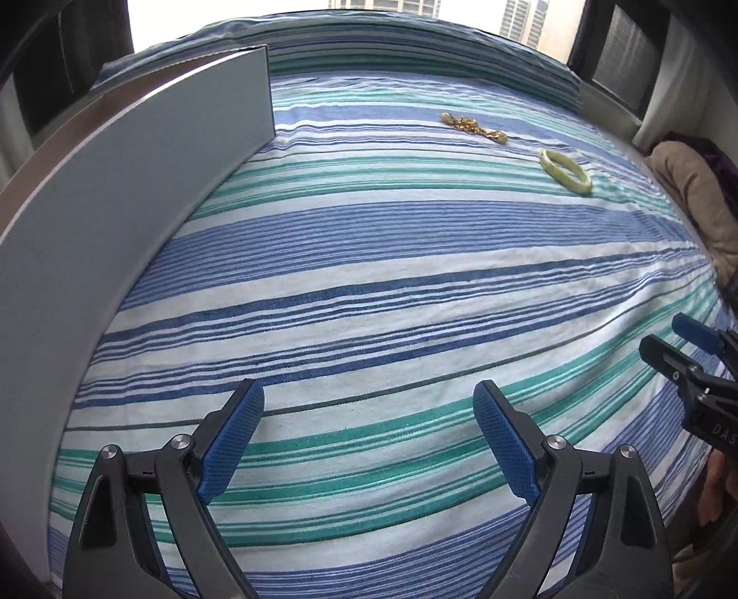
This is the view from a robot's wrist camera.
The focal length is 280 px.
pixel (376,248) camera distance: 17.1 cm
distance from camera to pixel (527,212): 20.8 cm
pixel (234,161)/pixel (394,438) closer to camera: pixel (394,438)
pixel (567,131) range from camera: 37.1 cm
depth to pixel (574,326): 15.3 cm
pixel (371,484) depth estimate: 10.6 cm
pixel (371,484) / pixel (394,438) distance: 2.3 cm
